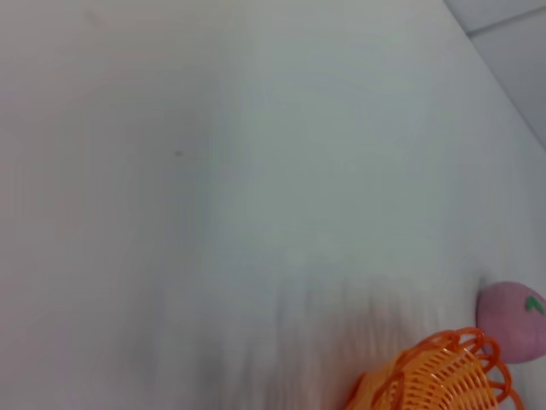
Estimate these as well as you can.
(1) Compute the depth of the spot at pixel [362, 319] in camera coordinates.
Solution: 26.3 centimetres
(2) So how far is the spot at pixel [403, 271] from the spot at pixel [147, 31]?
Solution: 20.5 centimetres
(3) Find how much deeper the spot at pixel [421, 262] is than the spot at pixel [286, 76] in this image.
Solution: 9.2 centimetres
